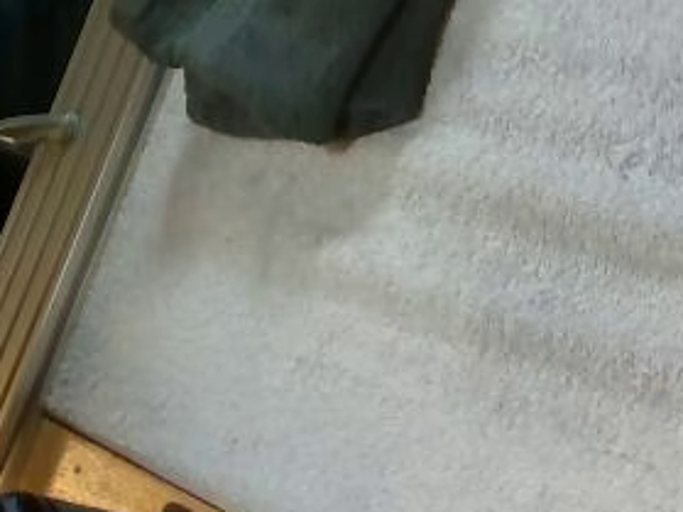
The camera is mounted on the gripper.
the surface at <356, 42> z-depth: 66.5 centimeters
the surface at <194, 15> z-depth: 76.3 centimeters
the surface at <598, 508> z-depth: 50.2 centimeters
the surface at <74, 496> z-depth: 78.7 centimeters
the surface at <299, 84> z-depth: 67.9 centimeters
the surface at <542, 341> z-depth: 54.3 centimeters
camera depth of the surface at <436, 295>: 59.8 centimeters
